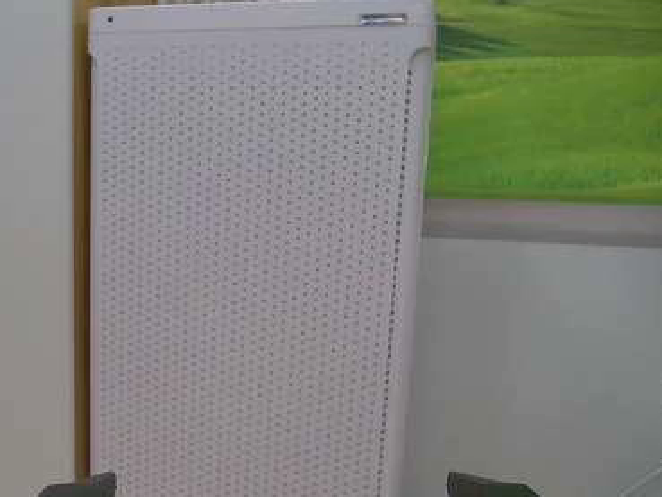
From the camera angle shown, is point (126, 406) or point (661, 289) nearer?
point (126, 406)

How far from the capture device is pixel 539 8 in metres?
1.535

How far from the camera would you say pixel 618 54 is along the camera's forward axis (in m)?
1.516

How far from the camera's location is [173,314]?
1.186 meters

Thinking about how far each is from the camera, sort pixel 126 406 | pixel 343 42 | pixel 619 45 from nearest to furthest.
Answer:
pixel 343 42 < pixel 126 406 < pixel 619 45

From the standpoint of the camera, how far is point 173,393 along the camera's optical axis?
1.196 m

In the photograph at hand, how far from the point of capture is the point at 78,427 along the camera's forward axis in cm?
122.8

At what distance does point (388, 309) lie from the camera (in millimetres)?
1129

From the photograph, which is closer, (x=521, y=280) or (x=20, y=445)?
(x=20, y=445)

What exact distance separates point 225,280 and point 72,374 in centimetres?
33.5

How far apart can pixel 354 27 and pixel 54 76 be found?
50.2 centimetres

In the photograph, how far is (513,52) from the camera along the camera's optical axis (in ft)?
5.074

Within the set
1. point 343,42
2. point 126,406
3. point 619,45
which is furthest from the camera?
point 619,45

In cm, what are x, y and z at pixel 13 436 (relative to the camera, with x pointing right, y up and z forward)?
(-59.1, -34.9, 123.6)

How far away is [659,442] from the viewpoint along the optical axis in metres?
1.544

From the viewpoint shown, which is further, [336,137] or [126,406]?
[126,406]

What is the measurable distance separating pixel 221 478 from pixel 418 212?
56.0 centimetres

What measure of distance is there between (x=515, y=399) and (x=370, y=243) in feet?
2.193

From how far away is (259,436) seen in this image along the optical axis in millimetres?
1174

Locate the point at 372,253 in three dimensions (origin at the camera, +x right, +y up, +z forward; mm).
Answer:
(62, -10, 1127)

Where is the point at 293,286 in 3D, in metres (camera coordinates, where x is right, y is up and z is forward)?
(-0.062, -0.062, 1.149)

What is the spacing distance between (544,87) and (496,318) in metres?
0.487

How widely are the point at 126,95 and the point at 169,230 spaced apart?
23.3 cm
